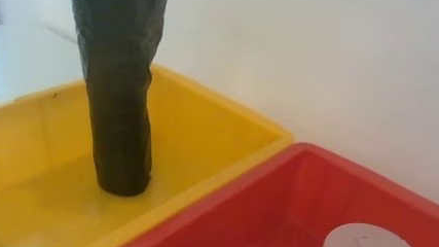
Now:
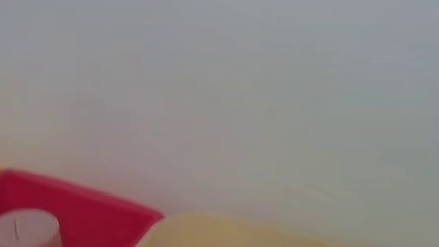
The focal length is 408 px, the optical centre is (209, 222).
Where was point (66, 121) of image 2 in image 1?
[384, 89]
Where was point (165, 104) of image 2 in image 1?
out of view
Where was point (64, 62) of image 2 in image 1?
[421, 4]
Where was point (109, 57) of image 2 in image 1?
out of view
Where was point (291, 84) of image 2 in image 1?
out of view
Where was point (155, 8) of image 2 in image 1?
out of view
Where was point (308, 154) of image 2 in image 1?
out of view
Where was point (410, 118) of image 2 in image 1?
out of view
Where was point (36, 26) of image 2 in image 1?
out of view
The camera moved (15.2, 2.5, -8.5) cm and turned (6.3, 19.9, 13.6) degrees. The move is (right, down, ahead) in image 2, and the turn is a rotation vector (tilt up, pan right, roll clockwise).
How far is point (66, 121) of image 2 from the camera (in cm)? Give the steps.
Same point in image 1: (384, 89)
Lens distortion: small
With the camera's turn undone = (384, 89) rotated by (-6.3, -19.9, -13.6) degrees = (204, 127)
Disparity in x = 204 - 66 = 138 px
Pixels from centre = 204 - 209 = -5 px
Depth = (focal length * move right - pixels from centre * move ahead) / disparity = (408 * 15.2 - (-5) * (-8.5)) / 138 = (6201.6 - 42.5) / 138 = 6159.1 / 138 = 44.6 cm
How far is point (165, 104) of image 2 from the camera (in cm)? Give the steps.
Same point in image 1: out of view, so can't triangulate
Estimated depth ≈ 39.4 cm
